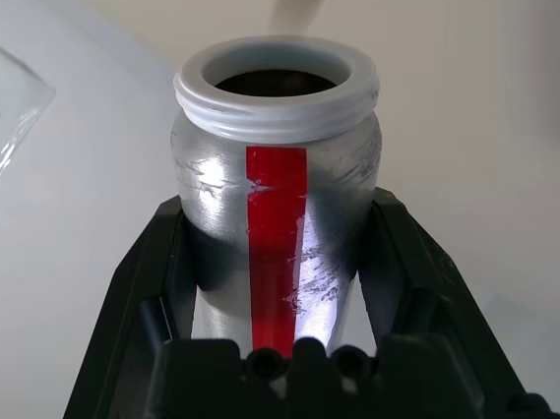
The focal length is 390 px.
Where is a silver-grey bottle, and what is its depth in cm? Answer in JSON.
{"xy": [277, 193], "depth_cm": 7.9}
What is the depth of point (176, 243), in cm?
9.3
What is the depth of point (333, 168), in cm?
7.9
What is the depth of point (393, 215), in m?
0.097
